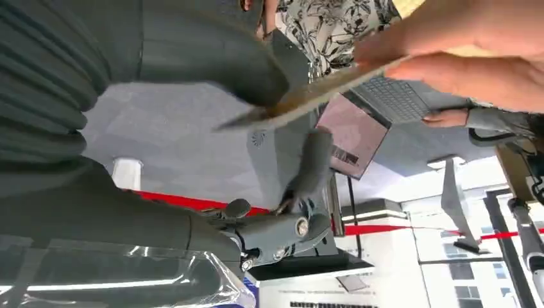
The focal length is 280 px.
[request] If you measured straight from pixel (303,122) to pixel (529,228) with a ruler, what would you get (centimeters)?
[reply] Approximately 127.4 centimeters
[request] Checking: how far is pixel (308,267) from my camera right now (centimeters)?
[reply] Approximately 84.4 centimeters
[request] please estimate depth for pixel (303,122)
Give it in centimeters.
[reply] Approximately 107.6 centimeters
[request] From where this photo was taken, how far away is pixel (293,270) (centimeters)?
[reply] Approximately 80.9 centimeters
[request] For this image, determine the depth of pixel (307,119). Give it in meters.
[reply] Approximately 1.089 meters
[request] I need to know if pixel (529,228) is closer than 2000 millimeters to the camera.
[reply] Yes
